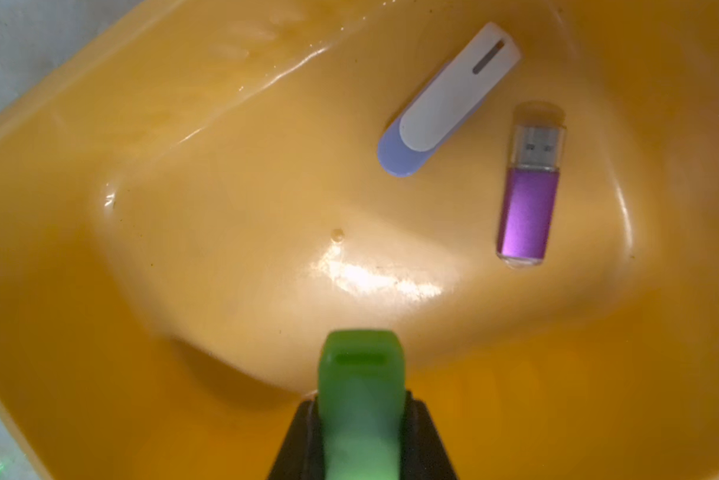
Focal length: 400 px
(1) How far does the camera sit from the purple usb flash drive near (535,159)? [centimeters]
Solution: Approx. 14.1 centimeters.
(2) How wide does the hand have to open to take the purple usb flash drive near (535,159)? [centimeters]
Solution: Approx. 1.7 centimeters.
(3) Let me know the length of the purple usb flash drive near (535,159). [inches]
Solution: Approx. 2.0 inches.
